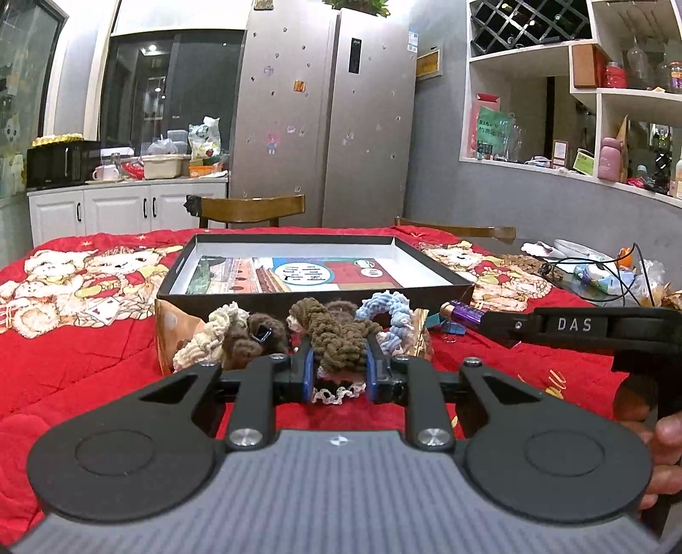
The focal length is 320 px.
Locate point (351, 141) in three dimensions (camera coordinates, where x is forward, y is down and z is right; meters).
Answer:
(1.501, -0.627, 0.049)

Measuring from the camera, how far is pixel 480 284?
1.494 ft

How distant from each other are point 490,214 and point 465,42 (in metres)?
0.906

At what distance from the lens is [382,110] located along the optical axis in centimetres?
150.2

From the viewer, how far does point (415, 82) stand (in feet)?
5.308

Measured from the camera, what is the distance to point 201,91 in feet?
5.938

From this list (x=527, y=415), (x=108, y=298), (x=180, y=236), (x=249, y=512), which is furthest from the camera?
(x=180, y=236)

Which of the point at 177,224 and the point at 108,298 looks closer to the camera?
the point at 108,298

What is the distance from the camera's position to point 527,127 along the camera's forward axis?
1.741 metres

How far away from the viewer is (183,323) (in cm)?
22.0

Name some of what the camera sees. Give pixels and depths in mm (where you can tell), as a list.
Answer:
- red quilt [85,362]: 193 mm
- tan snack packet [171,328]: 213 mm
- light blue scrunchie [386,315]
- black box [277,301]: 274 mm
- brown crocheted scrunchie [337,337]: 140 mm

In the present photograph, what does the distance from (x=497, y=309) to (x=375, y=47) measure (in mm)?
1556

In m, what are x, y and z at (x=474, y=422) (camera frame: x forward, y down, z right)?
(0.074, 0.042, 0.036)

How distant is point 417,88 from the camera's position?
1622mm

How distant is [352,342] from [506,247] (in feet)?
2.669

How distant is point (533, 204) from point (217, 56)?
2.150 m

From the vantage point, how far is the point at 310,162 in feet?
4.809

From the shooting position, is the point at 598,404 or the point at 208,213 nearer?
the point at 598,404
